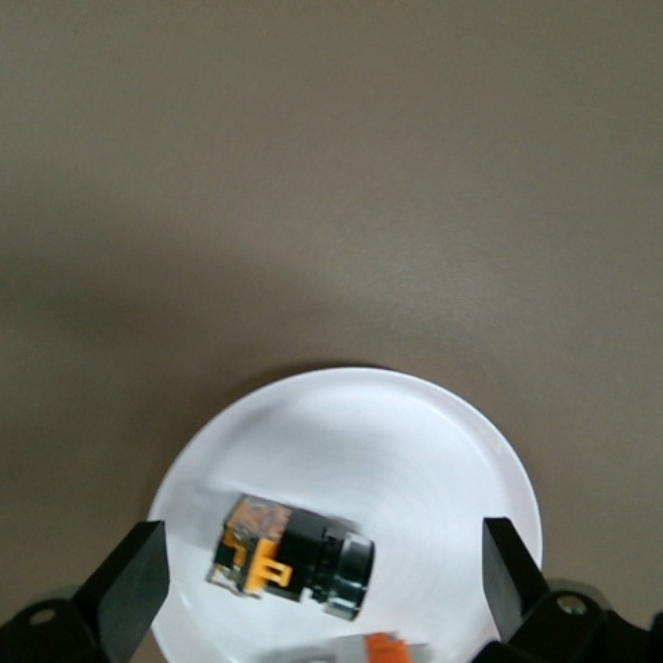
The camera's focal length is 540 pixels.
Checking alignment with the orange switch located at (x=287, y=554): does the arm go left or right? left
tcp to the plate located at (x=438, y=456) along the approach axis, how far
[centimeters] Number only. 9.5
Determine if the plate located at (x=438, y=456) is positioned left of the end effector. no
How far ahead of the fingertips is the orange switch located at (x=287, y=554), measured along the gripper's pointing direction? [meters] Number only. 0.055
